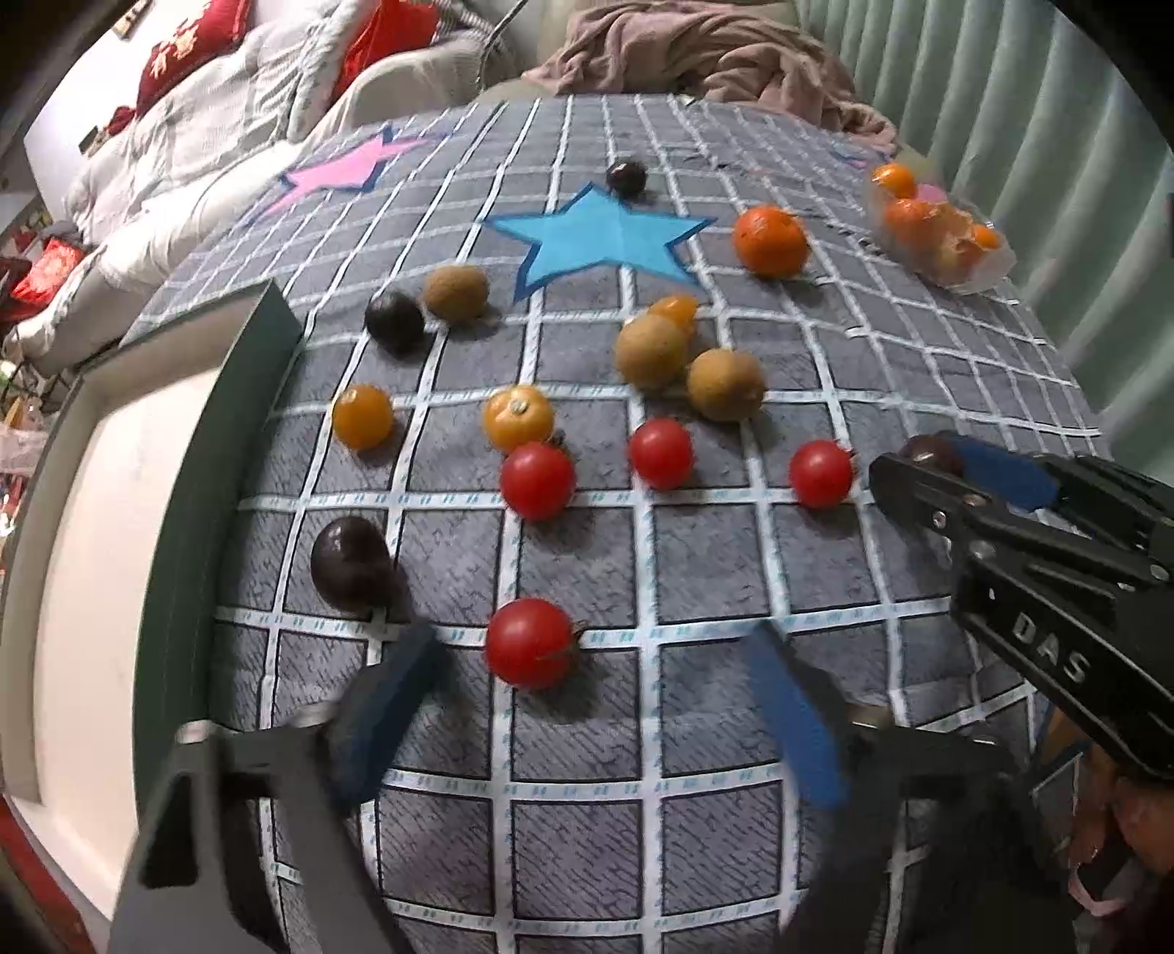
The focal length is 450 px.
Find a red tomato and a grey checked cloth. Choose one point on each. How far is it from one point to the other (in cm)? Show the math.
Red tomato: pixel (530, 642), depth ~ 10.0 cm
Grey checked cloth: pixel (587, 806), depth ~ 9.7 cm
Difference in the image plane ~ 4.8 cm
Depth difference = 10.0 - 9.7 = 0.3 cm
Total distance = sqrt(difference in the image plane**2 + depth difference**2) = sqrt(4.8**2 + 0.3**2) = 4.8 cm
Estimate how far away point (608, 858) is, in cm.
9.1
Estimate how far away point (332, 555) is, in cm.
10.8
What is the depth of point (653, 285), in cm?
18.6
